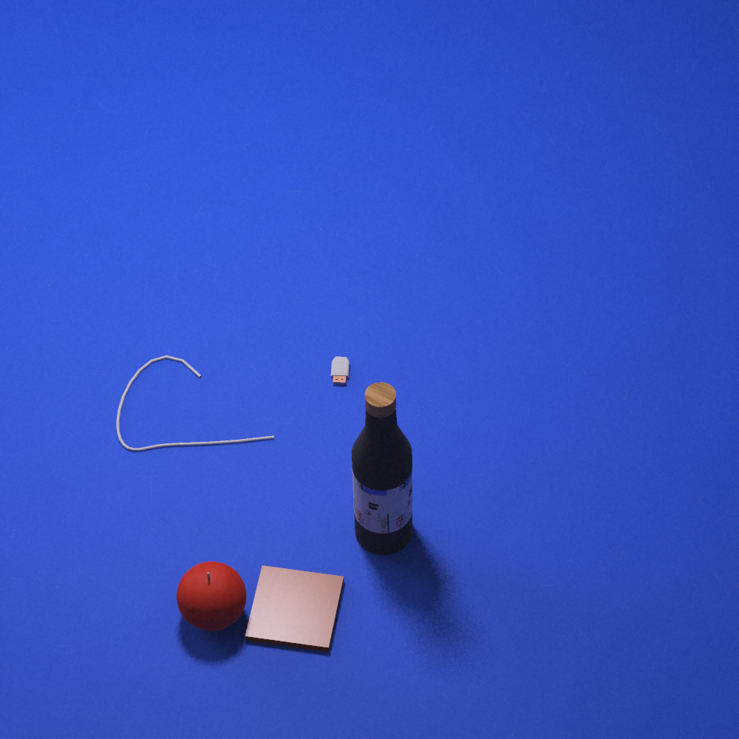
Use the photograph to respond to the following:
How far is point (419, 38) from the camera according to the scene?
2.585 metres

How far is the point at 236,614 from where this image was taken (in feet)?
6.601

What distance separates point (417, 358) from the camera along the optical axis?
7.406 ft

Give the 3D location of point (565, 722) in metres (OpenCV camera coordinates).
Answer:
(0.190, 0.343, 1.969)

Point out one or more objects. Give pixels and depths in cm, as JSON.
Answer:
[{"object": "tile", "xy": [295, 608], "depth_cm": 204.6}]

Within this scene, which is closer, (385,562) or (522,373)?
(385,562)

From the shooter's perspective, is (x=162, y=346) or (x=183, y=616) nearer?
(x=183, y=616)

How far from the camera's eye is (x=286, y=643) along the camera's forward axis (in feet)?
6.641

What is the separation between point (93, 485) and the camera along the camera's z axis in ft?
7.075

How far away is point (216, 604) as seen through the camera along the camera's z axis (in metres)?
1.996

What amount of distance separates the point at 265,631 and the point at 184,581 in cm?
9.7

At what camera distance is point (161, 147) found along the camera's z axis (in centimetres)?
247.2

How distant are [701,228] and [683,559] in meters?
0.465

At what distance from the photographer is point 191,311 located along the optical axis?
230.6 cm

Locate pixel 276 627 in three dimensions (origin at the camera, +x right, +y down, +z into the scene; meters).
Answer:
(-0.094, 0.259, 2.032)

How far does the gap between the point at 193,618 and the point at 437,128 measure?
0.766 metres

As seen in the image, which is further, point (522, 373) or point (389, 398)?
point (522, 373)

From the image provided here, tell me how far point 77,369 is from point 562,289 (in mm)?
556
